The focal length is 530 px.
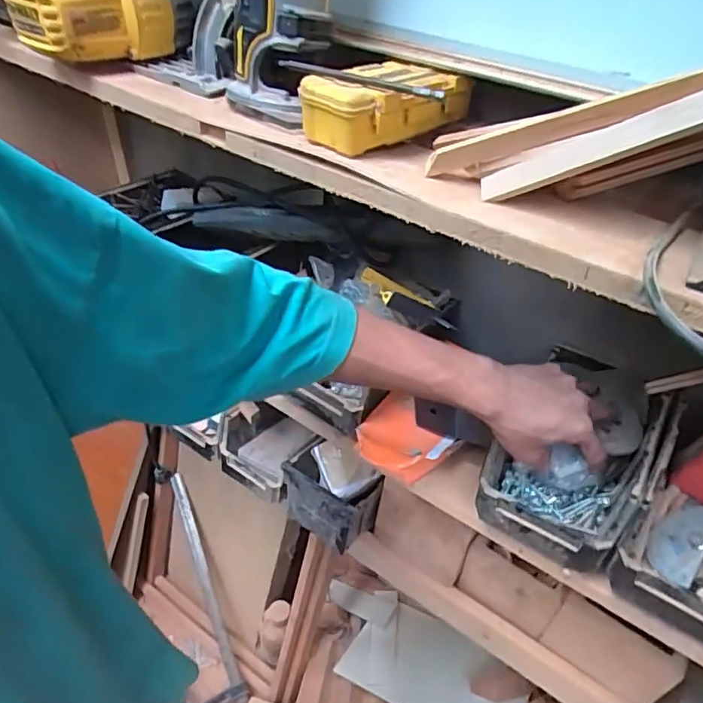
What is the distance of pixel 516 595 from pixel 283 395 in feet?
1.26

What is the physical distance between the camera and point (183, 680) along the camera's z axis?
57.1cm

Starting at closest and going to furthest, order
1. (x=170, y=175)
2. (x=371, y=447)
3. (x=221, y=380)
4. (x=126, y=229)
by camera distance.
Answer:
(x=126, y=229) < (x=221, y=380) < (x=371, y=447) < (x=170, y=175)

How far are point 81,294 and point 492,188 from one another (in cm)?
28.5

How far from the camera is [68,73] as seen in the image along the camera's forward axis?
1.988 ft

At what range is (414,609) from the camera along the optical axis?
3.933 ft

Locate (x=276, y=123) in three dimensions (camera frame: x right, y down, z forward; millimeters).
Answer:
(-66, -205, 498)

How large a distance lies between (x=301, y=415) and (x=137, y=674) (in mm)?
309

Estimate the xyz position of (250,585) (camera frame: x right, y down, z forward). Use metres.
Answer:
(-0.242, 0.571, 1.287)

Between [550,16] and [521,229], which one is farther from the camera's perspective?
[550,16]

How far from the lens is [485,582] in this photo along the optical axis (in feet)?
2.21

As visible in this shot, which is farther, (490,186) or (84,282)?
(490,186)

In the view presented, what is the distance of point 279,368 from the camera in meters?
0.41

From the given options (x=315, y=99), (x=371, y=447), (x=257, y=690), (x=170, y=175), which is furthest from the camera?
(x=257, y=690)

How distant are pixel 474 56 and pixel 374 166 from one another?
164 mm

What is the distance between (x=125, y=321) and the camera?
12.32 inches

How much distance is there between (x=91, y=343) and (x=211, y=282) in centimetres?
7.7

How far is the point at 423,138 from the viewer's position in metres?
0.49

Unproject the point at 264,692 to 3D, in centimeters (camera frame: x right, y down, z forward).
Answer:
(-20.0, 79.4, 121.8)

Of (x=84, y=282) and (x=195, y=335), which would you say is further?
(x=195, y=335)

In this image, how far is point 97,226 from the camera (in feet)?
0.93

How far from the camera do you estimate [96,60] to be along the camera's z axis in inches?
23.60

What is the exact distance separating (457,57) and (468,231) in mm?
219
